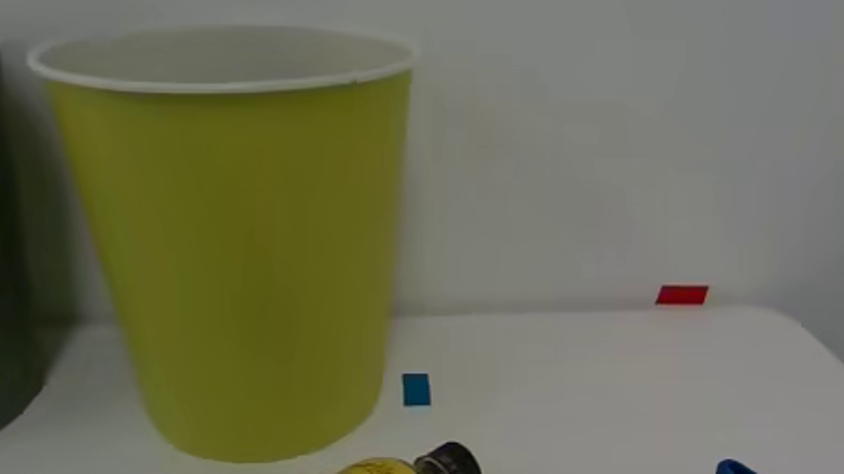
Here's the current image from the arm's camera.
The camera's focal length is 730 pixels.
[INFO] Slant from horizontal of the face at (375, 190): 82 degrees
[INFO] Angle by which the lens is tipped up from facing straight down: 66 degrees
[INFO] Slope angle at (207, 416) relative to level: 84 degrees
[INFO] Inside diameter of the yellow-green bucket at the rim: 187 mm
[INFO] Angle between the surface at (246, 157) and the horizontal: 79 degrees
